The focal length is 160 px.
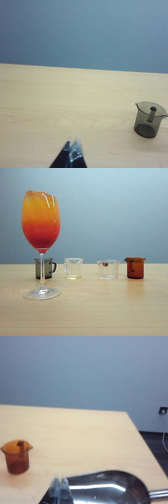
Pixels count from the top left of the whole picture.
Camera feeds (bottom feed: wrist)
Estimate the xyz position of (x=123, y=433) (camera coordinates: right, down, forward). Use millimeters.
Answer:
(141, 47, 583)

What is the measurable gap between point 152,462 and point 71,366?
4.792ft

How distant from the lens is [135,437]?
56.6 centimetres

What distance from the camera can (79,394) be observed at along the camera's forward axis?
72.53 inches

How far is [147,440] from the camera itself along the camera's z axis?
6.882 feet

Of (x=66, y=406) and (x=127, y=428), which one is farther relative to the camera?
(x=66, y=406)

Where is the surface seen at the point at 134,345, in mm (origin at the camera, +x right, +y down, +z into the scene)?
(514, -760, 1671)

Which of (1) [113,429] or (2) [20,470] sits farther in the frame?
(1) [113,429]

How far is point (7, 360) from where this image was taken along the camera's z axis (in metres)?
1.618

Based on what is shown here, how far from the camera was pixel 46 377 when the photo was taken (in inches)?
67.84

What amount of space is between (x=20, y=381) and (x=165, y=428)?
74.55 inches

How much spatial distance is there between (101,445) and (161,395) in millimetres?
1723

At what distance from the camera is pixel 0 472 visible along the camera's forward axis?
0.364 meters

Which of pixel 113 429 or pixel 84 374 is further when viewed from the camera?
pixel 84 374

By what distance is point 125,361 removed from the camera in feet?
5.683

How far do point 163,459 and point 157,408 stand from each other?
635mm

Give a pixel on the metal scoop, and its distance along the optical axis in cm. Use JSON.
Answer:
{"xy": [107, 488], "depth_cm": 32.5}

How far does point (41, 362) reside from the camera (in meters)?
1.649
